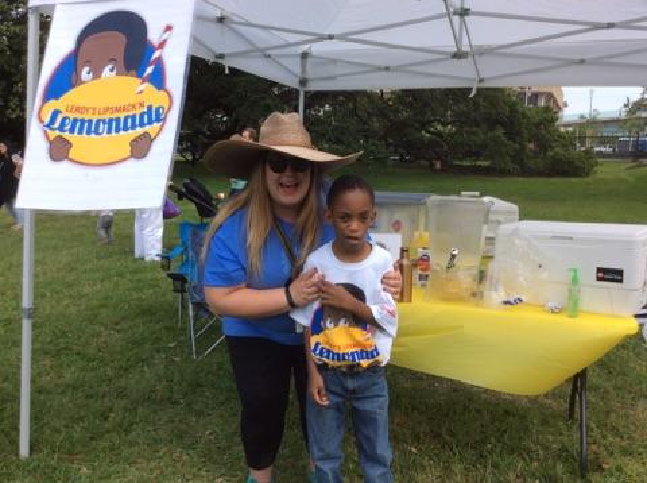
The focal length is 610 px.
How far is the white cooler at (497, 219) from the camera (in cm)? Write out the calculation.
Endpoints: (491, 195), (491, 255)
True size: about 33.1 cm
Apparent size = 255 - 195 = 60 px
Depth = focal length * true size / apparent size = 610 * 33.1 / 60 = 336.5 cm
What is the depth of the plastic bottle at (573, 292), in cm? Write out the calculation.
Endpoints: (575, 268), (572, 317)
True size: about 20.0 cm
Apparent size = sqrt((575 - 572)^2 + (317 - 268)^2) = 49 px
Depth = focal length * true size / apparent size = 610 * 20.0 / 49 = 249.0 cm
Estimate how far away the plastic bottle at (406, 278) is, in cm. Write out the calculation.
Endpoints: (405, 247), (405, 302)
True size: about 25.0 cm
Apparent size = 302 - 247 = 55 px
Depth = focal length * true size / apparent size = 610 * 25.0 / 55 = 277.3 cm
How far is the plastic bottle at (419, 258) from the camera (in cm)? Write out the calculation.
Endpoints: (419, 229), (422, 287)
True size: about 29.4 cm
Apparent size = sqrt((422 - 419)^2 + (287 - 229)^2) = 58 px
Depth = focal length * true size / apparent size = 610 * 29.4 / 58 = 309.2 cm
